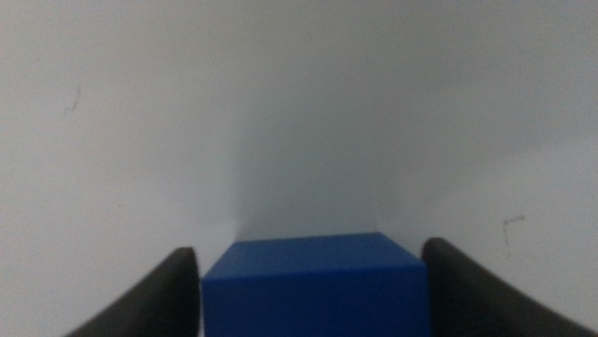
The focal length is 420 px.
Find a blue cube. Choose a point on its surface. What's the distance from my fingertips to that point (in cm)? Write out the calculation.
Where the fingertips would meet: pixel (312, 279), depth ~ 11.9 cm
Blue cube: pixel (337, 285), depth ~ 10.4 cm
Forward = object depth - fingertip depth = 10.4 - 11.9 = -1.5 cm
Right of the fingertips ~ 0.6 cm
Down from the fingertips ~ -0.2 cm
Total distance = sqrt(forward**2 + right**2 + down**2) = sqrt((-1.5)**2 + 0.6**2 + (-0.2)**2) = 1.6 cm
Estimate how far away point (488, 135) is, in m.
0.16
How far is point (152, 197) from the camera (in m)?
0.16
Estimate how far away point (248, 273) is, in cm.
10.6
